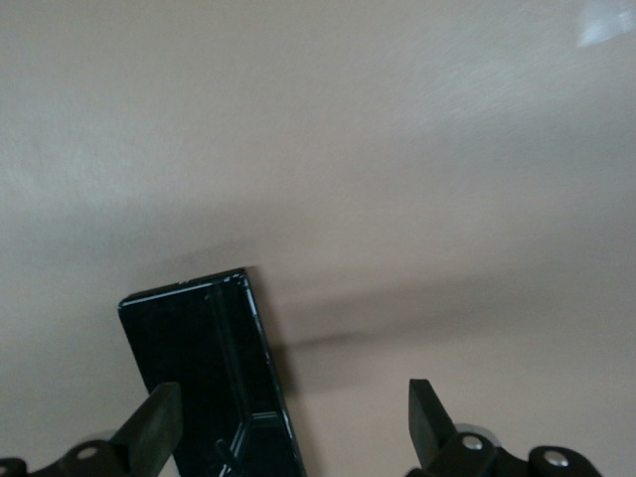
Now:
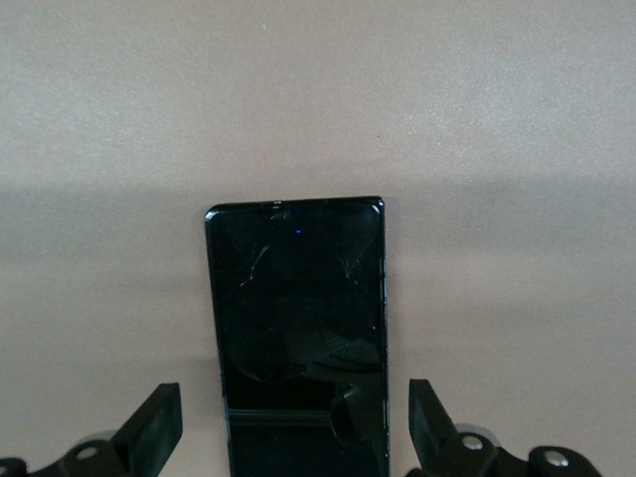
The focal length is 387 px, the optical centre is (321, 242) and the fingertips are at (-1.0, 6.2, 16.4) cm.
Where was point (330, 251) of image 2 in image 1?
[215, 318]
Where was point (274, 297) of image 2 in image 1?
[181, 357]
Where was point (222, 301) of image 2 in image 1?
[144, 366]
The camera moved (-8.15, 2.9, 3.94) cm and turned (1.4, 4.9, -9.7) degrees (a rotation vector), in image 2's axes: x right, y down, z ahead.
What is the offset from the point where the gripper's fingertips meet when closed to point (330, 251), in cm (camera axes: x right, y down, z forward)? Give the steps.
Match in image 1: (215, 318)
Lens distortion: small
Without the rotation = (215, 318) rotated by (-1.4, -4.9, 9.7) degrees = (165, 308)
Parallax in x = 165 - 330 = -165 px
Pixels from centre = 165 - 321 = -156 px
Depth = (focal length · move right - pixels from centre · move ahead) / parallax = (387 · (-8.15) - (-156) · 3.94) / (-165) = (-3154.05 - (-614.64)) / (-165) = -2539.41 / (-165) = 15.4 cm
Right of the camera = (x - centre x) · depth / focal length = (330 - 321) · 15.4 / 387 = 0.4 cm
Down from the camera = (y - centre y) · depth / focal length = (251 - 242) · 15.4 / 387 = 0.4 cm
Offset = (right, down, depth) - fingertips = (0.4, 0.4, 15.4) - (-1.0, 6.2, 16.4) = (1.4, -5.8, -1.0) cm
Between the fingers? no
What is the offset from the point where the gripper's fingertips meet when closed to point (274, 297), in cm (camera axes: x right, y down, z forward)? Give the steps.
Match in image 1: (181, 357)
Lens distortion: small
Without the rotation = (181, 357) rotated by (-1.4, -4.9, 9.7) degrees = (122, 343)
Parallax in x = 122 - 274 = -152 px
Pixels from centre = 122 - 321 = -199 px
Depth = (focal length · move right - pixels from centre · move ahead) / parallax = (387 · (-8.15) - (-199) · 3.94) / (-152) = (-3154.05 - (-784.06)) / (-152) = -2369.99 / (-152) = 15.6 cm
Right of the camera = (x - centre x) · depth / focal length = (274 - 321) · 15.6 / 387 = -1.9 cm
Down from the camera = (y - centre y) · depth / focal length = (297 - 242) · 15.6 / 387 = 2.2 cm
Offset = (right, down, depth) - fingertips = (-1.9, 2.2, 15.6) - (-1.0, 6.2, 16.4) = (-0.9, -4.0, -0.8) cm
Between the fingers? no
